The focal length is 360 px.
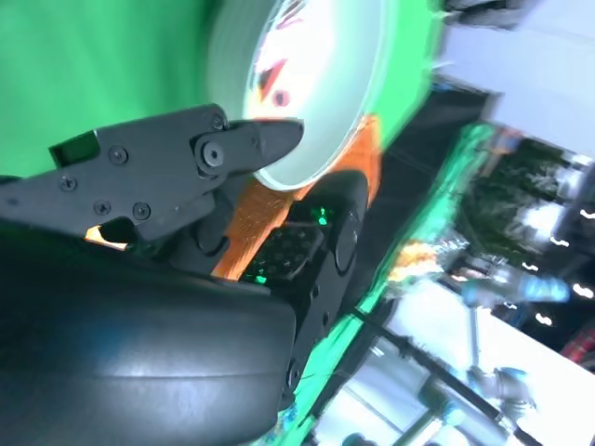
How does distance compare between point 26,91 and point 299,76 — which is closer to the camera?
point 26,91

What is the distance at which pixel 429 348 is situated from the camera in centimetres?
174.2

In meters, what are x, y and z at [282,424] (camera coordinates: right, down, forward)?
(-0.049, 0.490, 0.871)

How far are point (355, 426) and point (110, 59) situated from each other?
1.795 metres

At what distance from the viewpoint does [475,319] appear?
57.27 inches

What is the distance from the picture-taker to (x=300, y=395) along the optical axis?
914 millimetres

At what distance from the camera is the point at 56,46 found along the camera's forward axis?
213 millimetres

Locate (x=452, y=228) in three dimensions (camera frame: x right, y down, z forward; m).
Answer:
(0.438, 0.017, 1.053)

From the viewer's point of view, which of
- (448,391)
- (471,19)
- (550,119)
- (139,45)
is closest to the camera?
(139,45)

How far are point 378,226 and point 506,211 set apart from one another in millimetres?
3394

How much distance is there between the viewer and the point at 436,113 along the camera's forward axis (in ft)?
3.606

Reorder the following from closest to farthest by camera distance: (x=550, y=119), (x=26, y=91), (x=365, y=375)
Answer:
(x=26, y=91), (x=365, y=375), (x=550, y=119)

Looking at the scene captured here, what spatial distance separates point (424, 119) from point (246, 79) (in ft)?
3.261

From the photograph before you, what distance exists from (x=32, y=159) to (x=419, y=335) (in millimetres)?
1818

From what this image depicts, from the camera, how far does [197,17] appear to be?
0.279 m

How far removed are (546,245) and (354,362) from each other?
5268 millimetres

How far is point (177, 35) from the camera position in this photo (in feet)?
0.896

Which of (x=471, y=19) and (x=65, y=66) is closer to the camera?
(x=65, y=66)

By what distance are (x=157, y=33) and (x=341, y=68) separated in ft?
0.633

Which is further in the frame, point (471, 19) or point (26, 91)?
point (471, 19)

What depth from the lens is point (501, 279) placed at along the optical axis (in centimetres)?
109.7

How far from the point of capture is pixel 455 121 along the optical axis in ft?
3.575

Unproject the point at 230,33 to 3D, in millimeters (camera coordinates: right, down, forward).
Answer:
(-48, -125, 237)
